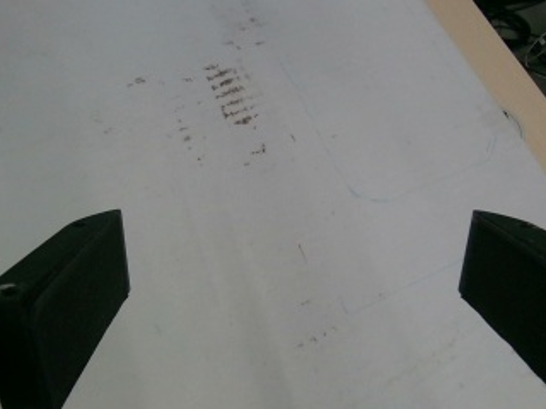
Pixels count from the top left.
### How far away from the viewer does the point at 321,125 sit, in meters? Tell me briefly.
In this image, the depth of the point at 321,125 is roughly 0.352 meters.

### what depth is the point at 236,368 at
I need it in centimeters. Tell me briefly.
The point at 236,368 lies at roughly 26.5 centimeters from the camera.

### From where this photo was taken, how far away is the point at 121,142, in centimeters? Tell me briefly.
The z-distance from the camera to the point at 121,142 is 31.3 centimeters.

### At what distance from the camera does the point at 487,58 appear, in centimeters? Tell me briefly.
The distance between the lens and the point at 487,58 is 44.7 centimeters.

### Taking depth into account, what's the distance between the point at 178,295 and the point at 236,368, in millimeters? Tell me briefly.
Measured point to point, the point at 178,295 and the point at 236,368 are 68 millimeters apart.

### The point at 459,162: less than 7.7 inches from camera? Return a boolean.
False

